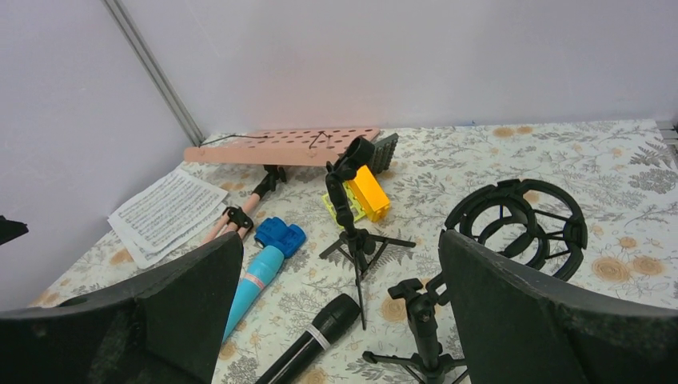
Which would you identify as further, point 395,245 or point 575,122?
point 575,122

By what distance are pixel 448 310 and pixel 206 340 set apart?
0.406 metres

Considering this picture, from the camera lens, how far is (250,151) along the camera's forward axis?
725 mm

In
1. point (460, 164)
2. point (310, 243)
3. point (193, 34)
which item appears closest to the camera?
point (310, 243)

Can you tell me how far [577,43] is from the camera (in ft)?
1.962

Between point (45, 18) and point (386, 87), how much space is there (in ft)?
2.466

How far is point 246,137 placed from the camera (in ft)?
3.224

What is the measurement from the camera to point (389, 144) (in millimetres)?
617

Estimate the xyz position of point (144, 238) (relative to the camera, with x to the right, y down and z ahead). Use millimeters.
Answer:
(-440, 93, 763)

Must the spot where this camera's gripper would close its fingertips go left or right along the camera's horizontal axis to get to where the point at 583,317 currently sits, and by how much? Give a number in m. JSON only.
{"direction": "right", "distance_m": 0.043}

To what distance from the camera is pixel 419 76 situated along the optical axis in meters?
0.735

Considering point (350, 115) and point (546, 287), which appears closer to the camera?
point (546, 287)

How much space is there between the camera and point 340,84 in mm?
814

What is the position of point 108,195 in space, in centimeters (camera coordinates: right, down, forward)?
(-59.8, -0.1, 87.5)

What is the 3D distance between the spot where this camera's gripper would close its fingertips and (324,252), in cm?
43.3

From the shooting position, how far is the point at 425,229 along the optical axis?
0.575 metres

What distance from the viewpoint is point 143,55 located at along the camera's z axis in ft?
3.046

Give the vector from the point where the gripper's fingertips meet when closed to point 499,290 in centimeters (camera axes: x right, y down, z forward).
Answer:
(4.3, 0.7, -5.6)

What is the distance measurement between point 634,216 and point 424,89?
1.445ft

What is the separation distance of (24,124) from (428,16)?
85.0 centimetres

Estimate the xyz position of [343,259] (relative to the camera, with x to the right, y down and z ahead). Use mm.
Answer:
(2, 105, 571)

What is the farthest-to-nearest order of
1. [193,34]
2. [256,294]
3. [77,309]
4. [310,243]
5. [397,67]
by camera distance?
[193,34] → [397,67] → [310,243] → [256,294] → [77,309]

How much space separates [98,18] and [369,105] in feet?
2.274

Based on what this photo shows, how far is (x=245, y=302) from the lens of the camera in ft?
1.734

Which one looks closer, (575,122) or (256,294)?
(256,294)

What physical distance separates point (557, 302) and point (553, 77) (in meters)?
0.720

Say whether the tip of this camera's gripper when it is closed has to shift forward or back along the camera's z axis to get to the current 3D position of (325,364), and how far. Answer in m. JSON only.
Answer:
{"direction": "forward", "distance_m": 0.296}
